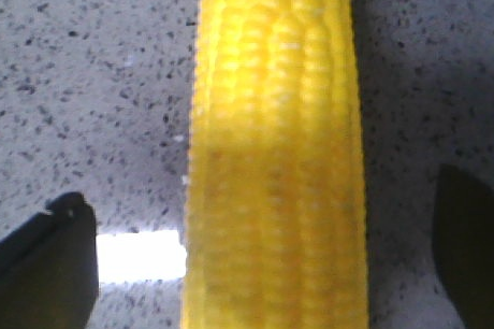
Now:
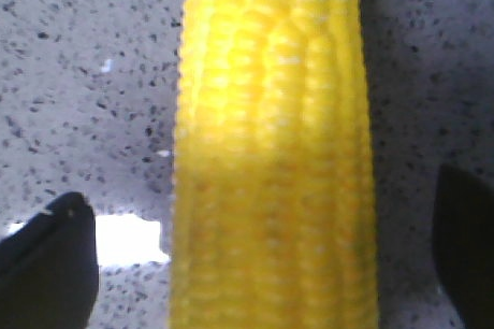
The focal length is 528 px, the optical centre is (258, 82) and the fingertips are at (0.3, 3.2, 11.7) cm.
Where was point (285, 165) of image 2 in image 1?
[286, 135]
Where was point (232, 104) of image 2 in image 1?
[241, 84]
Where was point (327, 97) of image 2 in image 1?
[322, 77]
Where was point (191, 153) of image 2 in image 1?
[206, 128]
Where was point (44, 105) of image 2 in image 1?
[73, 96]
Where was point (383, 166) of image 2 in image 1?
[374, 148]
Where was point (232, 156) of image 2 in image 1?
[241, 128]
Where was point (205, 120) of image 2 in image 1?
[219, 99]
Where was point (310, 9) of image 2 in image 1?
[308, 3]
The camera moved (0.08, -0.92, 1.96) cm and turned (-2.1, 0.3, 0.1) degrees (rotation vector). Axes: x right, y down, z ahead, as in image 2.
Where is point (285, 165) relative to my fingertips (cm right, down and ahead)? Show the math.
In image 1: (286, 135)
Lens distortion: small
Without the rotation = (286, 135) rotated by (2.1, -0.3, -0.1) degrees = (283, 115)
Parallax in y = 115 - 165 = -50 px
Pixels from centre = 115 - 82 = 33 px
Depth = (focal length * move down - pixels from centre * move ahead) / parallax = (528 * (-0.92) - 33 * 1.96) / (-50) = (-485.76 - 64.68) / (-50) = -550.44 / (-50) = 11.0 cm
Right of the camera = (x - centre x) * depth / focal length = (285 - 258) * 11.0 / 528 = 0.6 cm
Down from the camera = (y - centre y) * depth / focal length = (165 - 82) * 11.0 / 528 = 1.7 cm
From the fingertips = (right, down, depth) - fingertips = (0.6, 1.7, 11.0) - (0.3, 3.2, 11.7) = (0.3, -1.5, -0.7) cm
Between the fingers? maybe
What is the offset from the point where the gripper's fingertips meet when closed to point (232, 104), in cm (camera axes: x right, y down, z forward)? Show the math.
In image 1: (241, 84)
Lens distortion: small
Without the rotation = (241, 84) rotated by (2.1, -0.3, -0.1) degrees = (238, 65)
Parallax in y = 65 - 104 = -39 px
Pixels from centre = 65 - 82 = -17 px
Depth = (focal length * move down - pixels from centre * move ahead) / parallax = (528 * (-0.92) - (-17) * 1.96) / (-39) = (-485.76 - (-33.32)) / (-39) = -452.44 / (-39) = 11.6 cm
Right of the camera = (x - centre x) * depth / focal length = (232 - 258) * 11.6 / 528 = -0.6 cm
Down from the camera = (y - centre y) * depth / focal length = (104 - 82) * 11.6 / 528 = 0.5 cm
From the fingertips = (right, down, depth) - fingertips = (-0.6, 0.5, 11.6) - (0.3, 3.2, 11.7) = (-0.9, -2.7, -0.1) cm
Between the fingers? no
